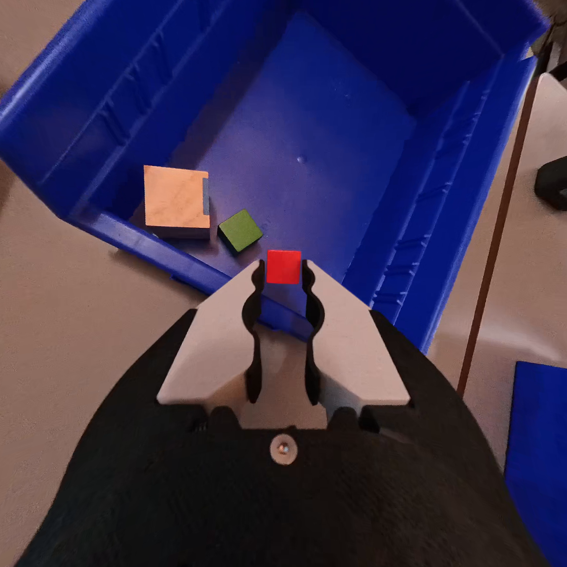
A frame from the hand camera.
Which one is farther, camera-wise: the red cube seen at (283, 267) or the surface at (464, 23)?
the surface at (464, 23)

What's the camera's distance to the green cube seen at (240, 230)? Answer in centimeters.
around 18.0 centimeters

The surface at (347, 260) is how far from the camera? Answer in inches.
around 9.4 inches

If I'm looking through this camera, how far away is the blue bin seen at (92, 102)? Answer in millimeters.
around 108 millimeters

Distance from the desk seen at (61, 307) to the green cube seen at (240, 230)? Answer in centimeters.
around 13.8 centimeters

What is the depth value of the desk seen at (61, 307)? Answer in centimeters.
around 16.9 centimeters

